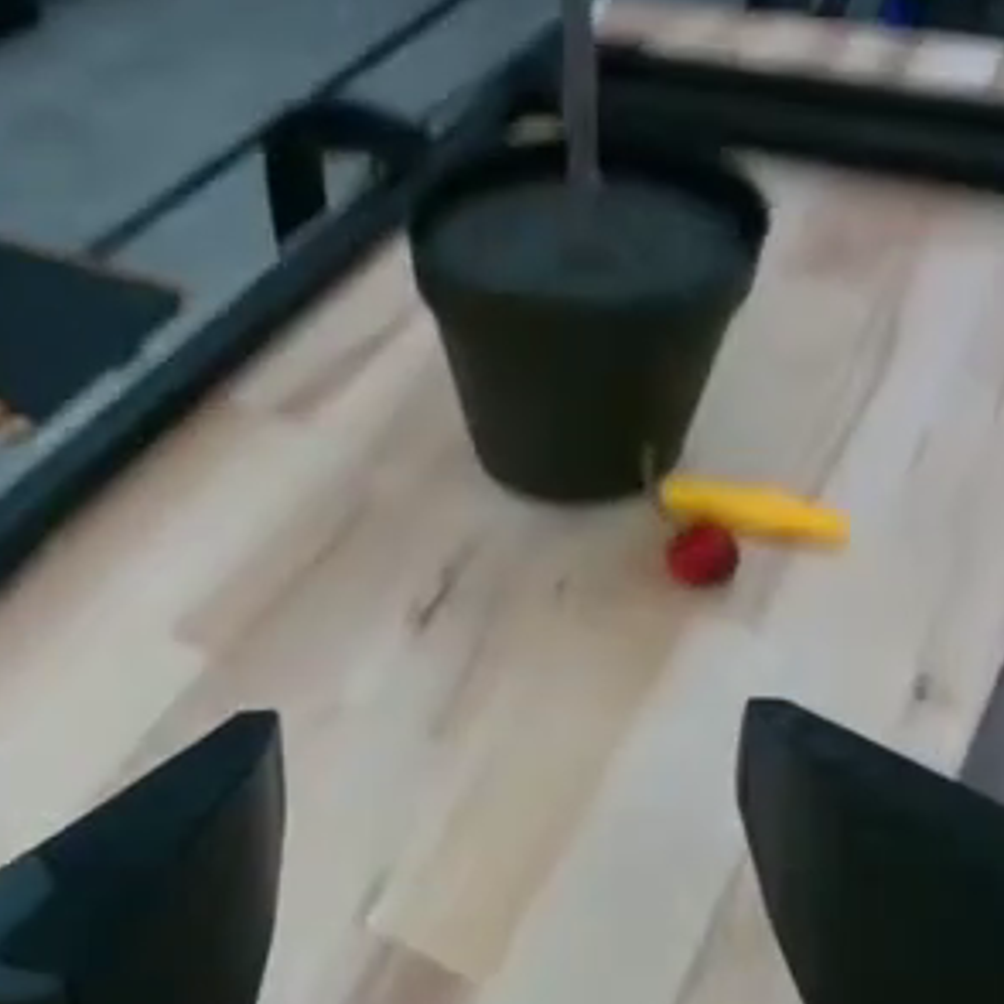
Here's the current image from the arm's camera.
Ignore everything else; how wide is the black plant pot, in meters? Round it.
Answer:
0.09 m
